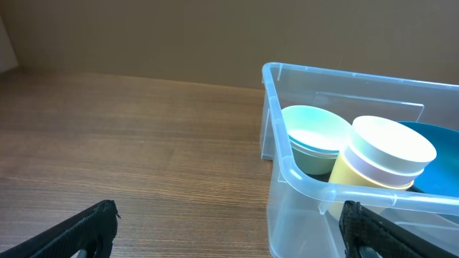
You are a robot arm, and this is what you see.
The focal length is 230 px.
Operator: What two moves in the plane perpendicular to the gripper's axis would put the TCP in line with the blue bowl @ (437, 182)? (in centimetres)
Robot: 30.4 to the right, then 14.6 down
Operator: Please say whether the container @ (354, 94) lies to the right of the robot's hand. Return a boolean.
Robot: true
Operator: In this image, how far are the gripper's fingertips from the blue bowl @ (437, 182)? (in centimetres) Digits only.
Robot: 39.2
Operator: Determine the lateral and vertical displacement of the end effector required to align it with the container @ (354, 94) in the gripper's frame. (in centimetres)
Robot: 20.9 to the right, then 4.5 down
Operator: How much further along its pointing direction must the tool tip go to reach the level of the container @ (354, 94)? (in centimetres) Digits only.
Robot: 30.4
